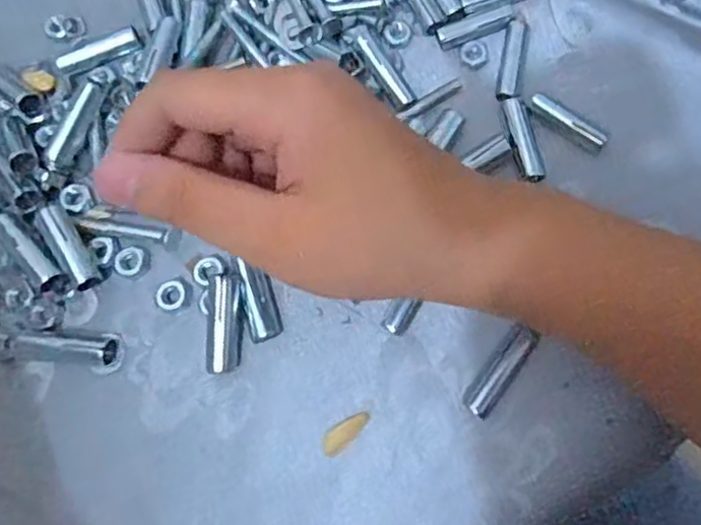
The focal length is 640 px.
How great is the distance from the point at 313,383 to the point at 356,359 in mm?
19

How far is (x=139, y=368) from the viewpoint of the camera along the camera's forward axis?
29.5cm

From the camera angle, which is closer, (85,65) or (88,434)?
(88,434)

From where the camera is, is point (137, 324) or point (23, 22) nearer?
point (137, 324)

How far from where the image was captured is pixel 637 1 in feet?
0.896

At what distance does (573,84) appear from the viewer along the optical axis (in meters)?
0.283

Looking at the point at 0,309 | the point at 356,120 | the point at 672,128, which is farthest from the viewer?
the point at 0,309

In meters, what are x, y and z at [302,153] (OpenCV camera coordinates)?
(-0.013, -0.031, 0.181)

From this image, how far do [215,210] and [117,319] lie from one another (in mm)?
129

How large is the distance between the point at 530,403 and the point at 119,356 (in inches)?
6.78

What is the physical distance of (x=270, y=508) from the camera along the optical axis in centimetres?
27.6

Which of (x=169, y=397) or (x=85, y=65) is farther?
(x=85, y=65)

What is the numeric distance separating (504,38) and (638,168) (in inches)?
3.48

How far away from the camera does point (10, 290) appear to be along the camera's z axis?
305 mm

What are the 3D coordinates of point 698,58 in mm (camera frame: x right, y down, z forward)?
(161, -93, 266)

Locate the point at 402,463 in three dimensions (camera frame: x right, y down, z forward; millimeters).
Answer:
(23, 77, 272)

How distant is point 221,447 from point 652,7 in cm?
26.9

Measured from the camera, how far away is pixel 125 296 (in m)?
0.300

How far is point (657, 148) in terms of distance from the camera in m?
0.277

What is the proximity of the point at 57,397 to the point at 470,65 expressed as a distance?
22.9 centimetres

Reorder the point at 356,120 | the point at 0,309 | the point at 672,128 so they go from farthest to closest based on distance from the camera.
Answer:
the point at 0,309, the point at 672,128, the point at 356,120

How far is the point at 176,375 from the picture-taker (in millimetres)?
292

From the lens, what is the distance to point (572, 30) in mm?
288
